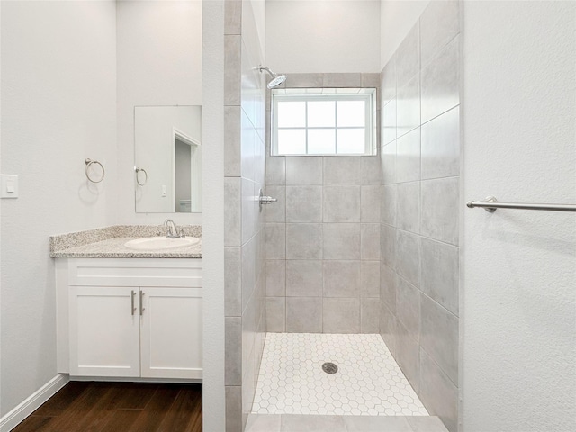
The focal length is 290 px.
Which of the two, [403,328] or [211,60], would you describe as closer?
[211,60]

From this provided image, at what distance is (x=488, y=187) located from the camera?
3.55ft

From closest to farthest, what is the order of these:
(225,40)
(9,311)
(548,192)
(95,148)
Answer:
(548,192)
(225,40)
(9,311)
(95,148)

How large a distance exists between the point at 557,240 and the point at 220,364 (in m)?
1.27

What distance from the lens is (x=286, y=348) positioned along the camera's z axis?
7.12 ft

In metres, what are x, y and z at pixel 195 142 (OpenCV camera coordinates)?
(-0.74, -0.59, 2.36)

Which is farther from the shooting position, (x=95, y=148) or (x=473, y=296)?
(x=95, y=148)

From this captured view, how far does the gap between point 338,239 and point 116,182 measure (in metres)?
1.90

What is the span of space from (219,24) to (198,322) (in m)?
1.57

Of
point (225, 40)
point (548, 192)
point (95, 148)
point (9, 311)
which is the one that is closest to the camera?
point (548, 192)

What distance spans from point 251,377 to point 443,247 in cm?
117

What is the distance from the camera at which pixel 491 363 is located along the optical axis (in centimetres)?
105

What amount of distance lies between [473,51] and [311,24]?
167 cm

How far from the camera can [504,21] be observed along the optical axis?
997mm

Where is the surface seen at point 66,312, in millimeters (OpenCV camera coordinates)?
(-1365, 595, 1799)

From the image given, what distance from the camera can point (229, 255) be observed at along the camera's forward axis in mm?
1246

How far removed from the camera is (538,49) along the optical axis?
34.0 inches

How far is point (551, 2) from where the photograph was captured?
0.82 m

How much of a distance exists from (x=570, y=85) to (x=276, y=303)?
7.06 feet

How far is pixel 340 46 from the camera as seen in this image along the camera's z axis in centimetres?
243

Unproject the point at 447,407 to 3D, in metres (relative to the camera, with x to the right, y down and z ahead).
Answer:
(0.73, 0.87, 1.33)

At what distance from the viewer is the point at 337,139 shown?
8.45ft

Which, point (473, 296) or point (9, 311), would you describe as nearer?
point (473, 296)
